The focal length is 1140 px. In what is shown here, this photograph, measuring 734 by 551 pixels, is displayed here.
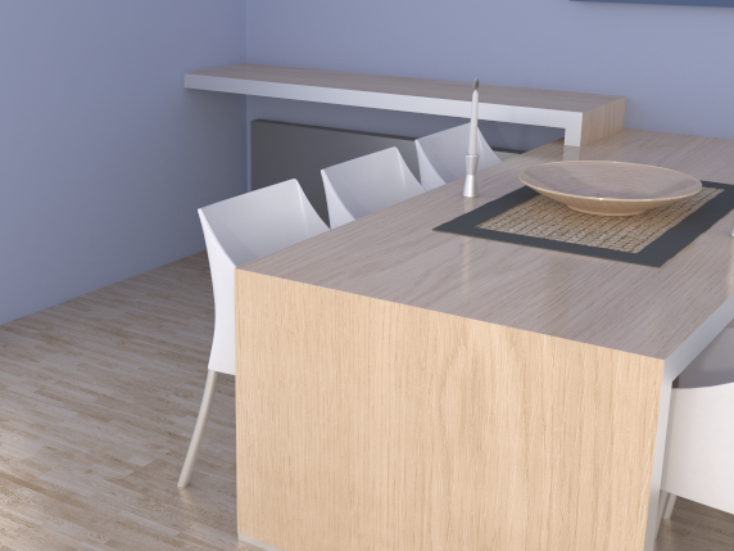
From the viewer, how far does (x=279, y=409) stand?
8.80 feet

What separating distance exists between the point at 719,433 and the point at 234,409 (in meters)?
1.73

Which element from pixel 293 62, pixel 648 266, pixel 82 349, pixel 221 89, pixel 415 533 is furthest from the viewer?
pixel 293 62

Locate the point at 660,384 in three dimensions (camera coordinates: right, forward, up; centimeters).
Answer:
(55, 218, -20)

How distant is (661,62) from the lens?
4380 millimetres

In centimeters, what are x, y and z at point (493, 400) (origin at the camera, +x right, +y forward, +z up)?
(26, 237, -26)

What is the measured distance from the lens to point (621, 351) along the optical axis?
7.22ft

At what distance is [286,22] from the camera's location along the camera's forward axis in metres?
5.19

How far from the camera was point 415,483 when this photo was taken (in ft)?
8.30

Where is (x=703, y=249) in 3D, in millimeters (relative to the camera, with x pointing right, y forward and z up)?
(826, 2885, 63)

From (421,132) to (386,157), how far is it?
1.32 metres

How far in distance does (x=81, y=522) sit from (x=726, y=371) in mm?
1642

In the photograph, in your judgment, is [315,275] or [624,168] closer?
[315,275]

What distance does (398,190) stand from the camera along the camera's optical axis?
12.2 feet

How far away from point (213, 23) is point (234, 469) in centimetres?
254

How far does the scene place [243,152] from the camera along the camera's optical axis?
17.9ft

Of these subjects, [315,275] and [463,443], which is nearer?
[463,443]

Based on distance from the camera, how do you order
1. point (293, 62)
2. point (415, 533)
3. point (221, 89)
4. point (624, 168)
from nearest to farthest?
point (415, 533) → point (624, 168) → point (221, 89) → point (293, 62)

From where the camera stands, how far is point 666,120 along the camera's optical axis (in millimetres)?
4422

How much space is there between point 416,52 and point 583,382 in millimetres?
2881

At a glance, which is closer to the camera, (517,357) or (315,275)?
(517,357)

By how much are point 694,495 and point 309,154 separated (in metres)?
3.14

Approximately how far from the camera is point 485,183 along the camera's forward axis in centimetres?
355
